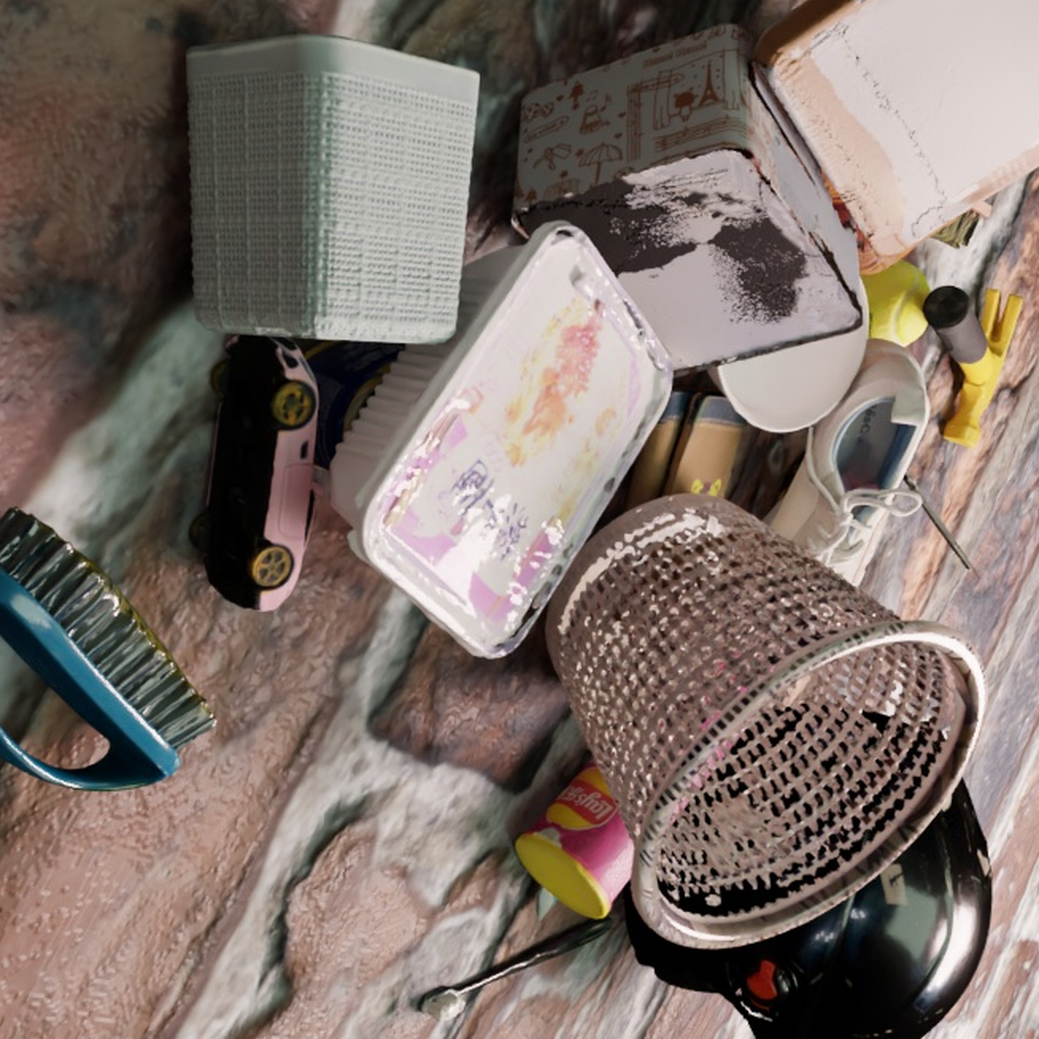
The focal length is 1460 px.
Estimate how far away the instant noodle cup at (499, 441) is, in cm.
66.4
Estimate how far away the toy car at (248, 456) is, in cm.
63.4
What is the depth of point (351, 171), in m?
0.543
